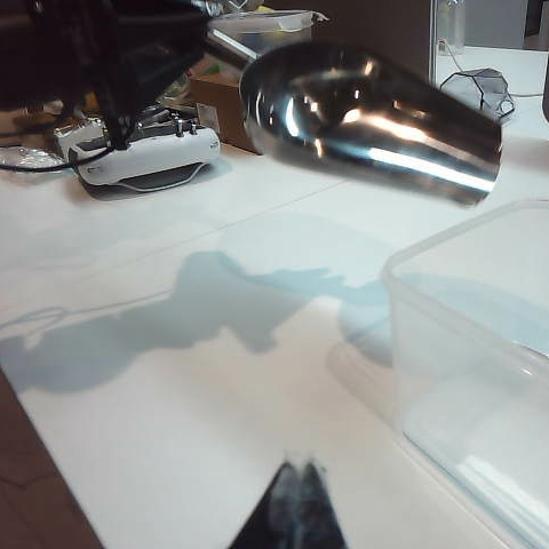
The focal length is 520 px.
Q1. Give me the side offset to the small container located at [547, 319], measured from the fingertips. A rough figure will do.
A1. Centering the tool tip on the small container located at [547, 319] calls for a sideways translation of 6 inches to the right.

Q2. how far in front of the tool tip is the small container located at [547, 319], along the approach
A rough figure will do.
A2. The gripper's remaining advance to be level with the small container located at [547, 319] is 9 inches.

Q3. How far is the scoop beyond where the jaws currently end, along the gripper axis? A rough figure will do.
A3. The scoop lies ahead of the gripper tips, along the gripper axis, by 8 inches.

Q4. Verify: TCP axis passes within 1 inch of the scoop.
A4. Yes.

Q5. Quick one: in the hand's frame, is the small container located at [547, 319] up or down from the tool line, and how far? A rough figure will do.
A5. The up/down offset of the small container located at [547, 319] from the tool axis, in gripper coordinates, is 5 inches down.

